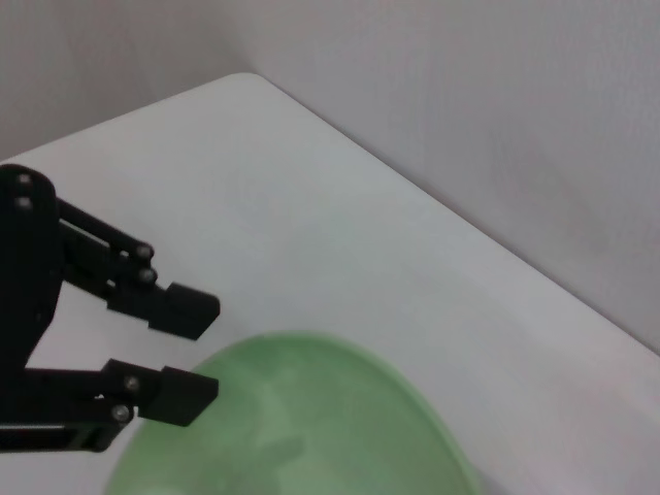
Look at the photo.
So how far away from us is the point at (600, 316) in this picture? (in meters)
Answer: 0.441 m
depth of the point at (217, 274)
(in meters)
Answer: 0.485 m
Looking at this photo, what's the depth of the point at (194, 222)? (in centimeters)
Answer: 53.1 cm
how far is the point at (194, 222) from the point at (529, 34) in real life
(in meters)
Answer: 0.302 m
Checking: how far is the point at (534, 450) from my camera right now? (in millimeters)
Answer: 371 mm
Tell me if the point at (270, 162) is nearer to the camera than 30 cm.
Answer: no
